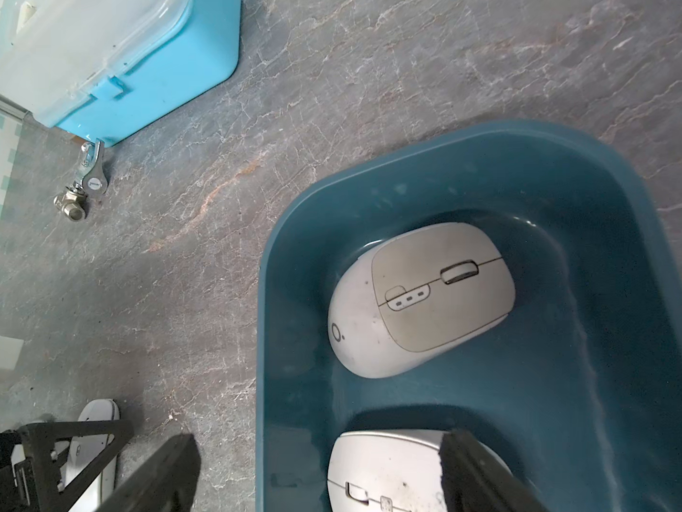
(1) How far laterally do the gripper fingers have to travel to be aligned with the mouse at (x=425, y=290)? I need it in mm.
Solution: right: 52 millimetres
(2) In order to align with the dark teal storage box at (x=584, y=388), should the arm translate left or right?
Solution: right
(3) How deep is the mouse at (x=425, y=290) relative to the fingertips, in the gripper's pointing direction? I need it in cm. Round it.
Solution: 8 centimetres
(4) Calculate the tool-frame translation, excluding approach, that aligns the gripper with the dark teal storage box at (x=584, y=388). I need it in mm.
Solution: right: 123 millimetres and down: 23 millimetres
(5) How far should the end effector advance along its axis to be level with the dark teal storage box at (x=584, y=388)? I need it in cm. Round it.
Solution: 5 centimetres
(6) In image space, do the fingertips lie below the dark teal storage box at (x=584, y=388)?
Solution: yes
